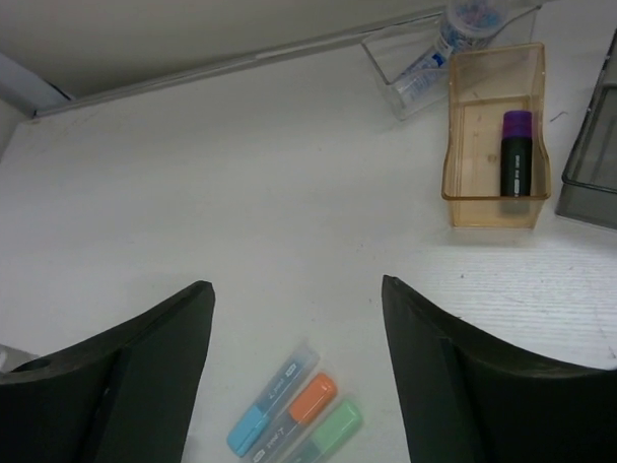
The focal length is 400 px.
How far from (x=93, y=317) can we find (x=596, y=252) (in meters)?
0.551

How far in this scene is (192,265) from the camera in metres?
0.482

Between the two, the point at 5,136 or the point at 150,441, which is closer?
the point at 150,441

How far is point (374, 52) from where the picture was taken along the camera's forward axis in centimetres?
51.6

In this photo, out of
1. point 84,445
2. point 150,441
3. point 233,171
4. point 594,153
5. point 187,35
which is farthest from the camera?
point 187,35

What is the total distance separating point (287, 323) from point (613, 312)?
0.280 metres

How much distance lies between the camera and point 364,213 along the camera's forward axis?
16.74 inches

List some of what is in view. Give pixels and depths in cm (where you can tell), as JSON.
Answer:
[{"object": "amber box", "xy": [497, 207], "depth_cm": 33.4}, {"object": "black purple-capped marker", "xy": [516, 156], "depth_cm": 36.9}, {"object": "small blue-capped bottle", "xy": [447, 40], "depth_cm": 40.7}, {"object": "clear box", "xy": [386, 65]}, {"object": "smoky grey box", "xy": [594, 207], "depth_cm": 31.5}]

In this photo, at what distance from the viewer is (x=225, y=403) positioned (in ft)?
1.295

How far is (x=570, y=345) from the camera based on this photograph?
31.1cm

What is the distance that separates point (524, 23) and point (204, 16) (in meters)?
0.420

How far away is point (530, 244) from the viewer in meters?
0.353

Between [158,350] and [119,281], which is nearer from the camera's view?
[158,350]

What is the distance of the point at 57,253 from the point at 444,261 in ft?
1.763

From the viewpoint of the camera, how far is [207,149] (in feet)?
1.823

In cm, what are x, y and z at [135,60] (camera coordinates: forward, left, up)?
(69.2, 29.9, 29.5)

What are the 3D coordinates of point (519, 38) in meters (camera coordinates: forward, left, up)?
(0.395, -0.209, 0.192)

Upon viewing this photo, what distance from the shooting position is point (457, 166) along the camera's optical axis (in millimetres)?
408
